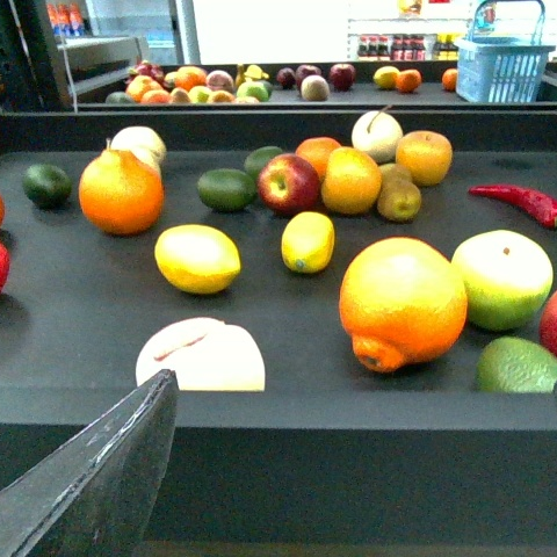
How much jaw opening does the smaller yellow oval fruit at pixel 309,241 require? I need it in centimetres. A rough figure will do.
6 cm.
Estimate the distance between the camera and the lemon at pixel 197,258. I need it in centimetres. A rough figure will do.
42 cm.
For the log: distance between the lemon at pixel 197,258 and the smaller yellow oval fruit at pixel 309,241? I need it in centimetres. A rough figure will do.
11 cm.
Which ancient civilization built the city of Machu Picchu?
The Inca
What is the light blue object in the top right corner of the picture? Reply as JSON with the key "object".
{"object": "shopping basket"}
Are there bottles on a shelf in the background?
Yes, there are bottles on a shelf in the background.
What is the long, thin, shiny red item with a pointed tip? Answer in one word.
Chili
